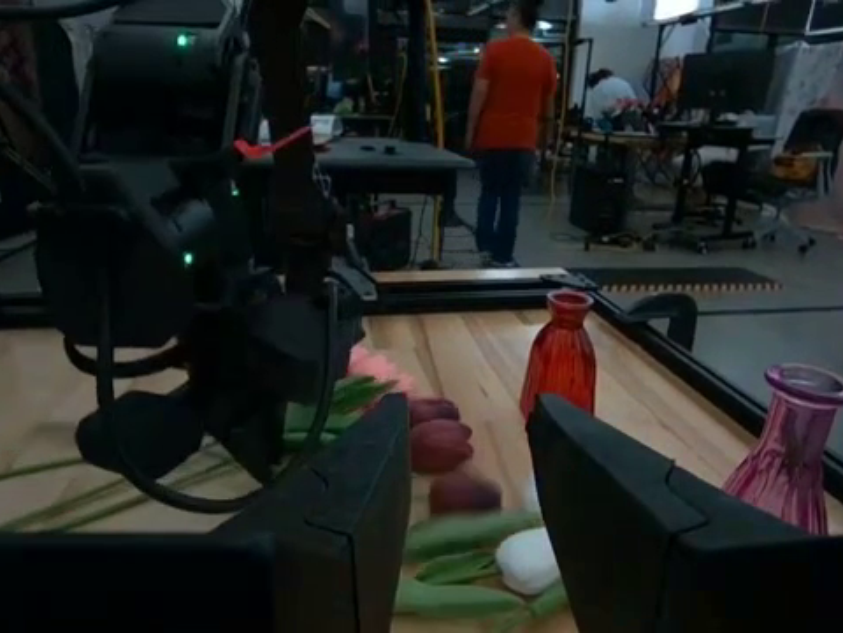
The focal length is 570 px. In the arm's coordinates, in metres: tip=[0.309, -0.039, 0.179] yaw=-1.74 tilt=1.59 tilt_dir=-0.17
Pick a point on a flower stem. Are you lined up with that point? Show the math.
Flower stem: pixel (67, 463)
Spot straight below the gripper: below the picture
Error right in the picture: about -0.260 m
Error up in the picture: about 0.248 m
Picture right, in the arm's axes = (cos(yaw), sin(yaw)) = (cos(-1.74), sin(-1.74)) = (-0.168, -0.986)
Picture up, in the arm's axes = (-sin(yaw), cos(yaw)) = (0.986, -0.168)
Move = error right * picture right + error up * picture up = -0.260 * (-0.168, -0.986) + 0.248 * (0.986, -0.168) = (0.288, 0.215) m
Goal = tip + move = (0.309, -0.039) + (0.288, 0.215) = (0.597, 0.176) m
Length of the move = sqrt(0.288^2 + 0.215^2) = 0.359 m
Lined up (within 0.02 m)? 0.359 >= 0.02, so no
